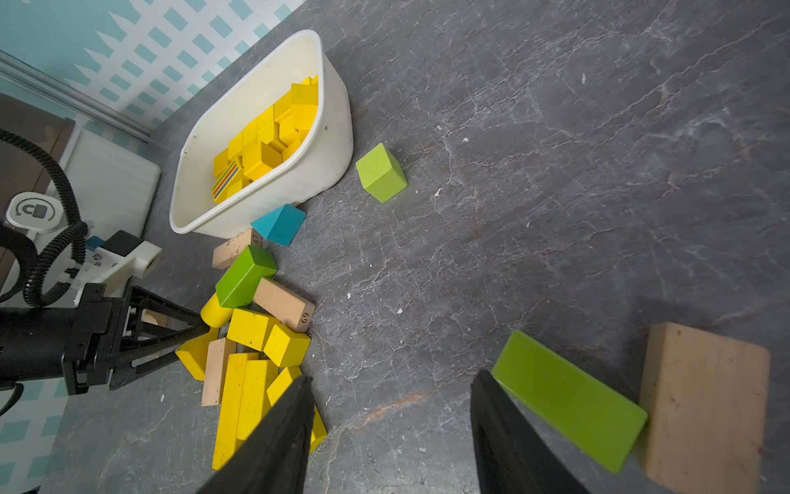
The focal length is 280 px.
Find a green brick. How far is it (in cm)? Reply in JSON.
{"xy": [596, 417], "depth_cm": 12.4}
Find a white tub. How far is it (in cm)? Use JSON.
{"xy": [317, 165], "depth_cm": 25.7}
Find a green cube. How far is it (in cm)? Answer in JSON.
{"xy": [382, 179], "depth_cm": 23.0}
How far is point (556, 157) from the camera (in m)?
0.192
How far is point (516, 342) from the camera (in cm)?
14.7
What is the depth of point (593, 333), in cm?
15.4
